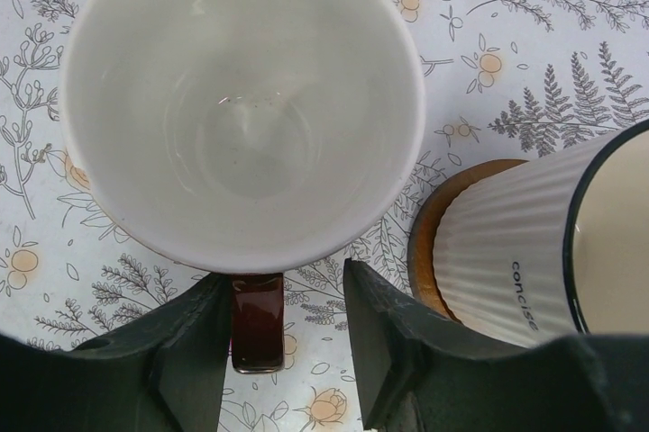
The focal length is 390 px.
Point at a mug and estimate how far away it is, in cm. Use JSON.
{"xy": [242, 103], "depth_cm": 14.5}
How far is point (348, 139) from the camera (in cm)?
13.1
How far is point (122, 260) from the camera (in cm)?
19.7
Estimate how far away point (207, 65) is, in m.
0.13
